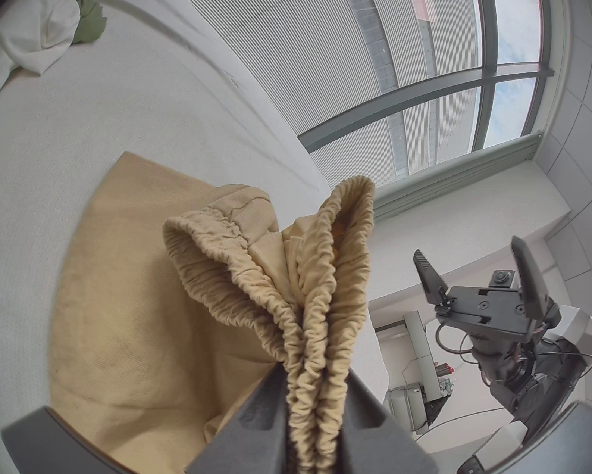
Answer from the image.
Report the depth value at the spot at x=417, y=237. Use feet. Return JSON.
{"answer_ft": 5.6}

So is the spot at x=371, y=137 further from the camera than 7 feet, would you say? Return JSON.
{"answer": false}

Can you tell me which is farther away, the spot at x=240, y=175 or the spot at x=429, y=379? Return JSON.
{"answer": "spot at x=429, y=379"}

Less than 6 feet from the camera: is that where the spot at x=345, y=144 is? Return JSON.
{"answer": true}

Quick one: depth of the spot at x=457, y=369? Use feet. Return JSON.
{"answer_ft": 4.5}

